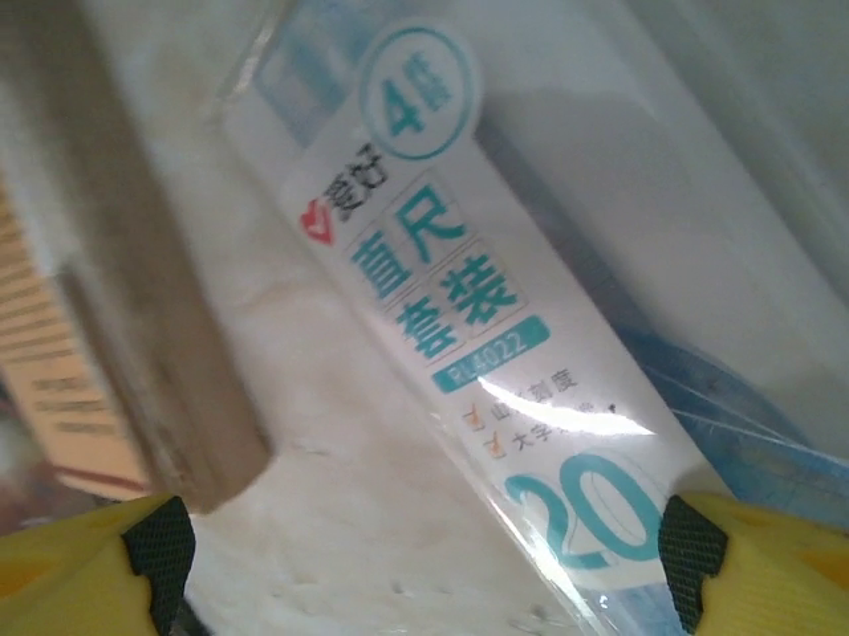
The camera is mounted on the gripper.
In the camera image, is it false that the orange booklet near (x=47, y=358) isn't on the ruler packet near (x=438, y=292)'s left? Answer: Yes.
If a cursor that belongs on the ruler packet near (x=438, y=292) sat on the orange booklet near (x=47, y=358) instead, which way would it be off, left or right? Answer: Left.
To focus on the orange booklet near (x=47, y=358) instead of the ruler packet near (x=438, y=292), should a photographer set the lens farther or nearer? Answer: Farther.
